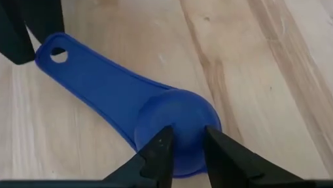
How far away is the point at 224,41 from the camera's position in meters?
0.13

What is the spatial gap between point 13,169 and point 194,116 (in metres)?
0.11

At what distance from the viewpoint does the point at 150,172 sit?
0.06m

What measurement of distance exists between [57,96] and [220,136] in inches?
4.10

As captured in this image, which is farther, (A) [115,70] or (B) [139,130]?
(A) [115,70]

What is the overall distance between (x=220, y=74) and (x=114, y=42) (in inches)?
2.79

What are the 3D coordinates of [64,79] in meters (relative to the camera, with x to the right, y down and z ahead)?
(-0.065, -0.009, 0.138)

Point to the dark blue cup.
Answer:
[177, 128]

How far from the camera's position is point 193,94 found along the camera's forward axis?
0.11 metres

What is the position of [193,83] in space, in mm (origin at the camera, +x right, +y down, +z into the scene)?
(16, -6, 125)

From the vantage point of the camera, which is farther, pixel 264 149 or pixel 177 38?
pixel 177 38

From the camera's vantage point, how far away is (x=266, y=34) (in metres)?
0.13

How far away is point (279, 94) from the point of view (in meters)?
0.12

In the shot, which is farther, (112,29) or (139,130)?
(112,29)

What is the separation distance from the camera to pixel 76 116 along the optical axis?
0.426 ft

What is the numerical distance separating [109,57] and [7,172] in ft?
0.30

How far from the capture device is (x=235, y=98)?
118 millimetres

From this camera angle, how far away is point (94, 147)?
12.3 centimetres
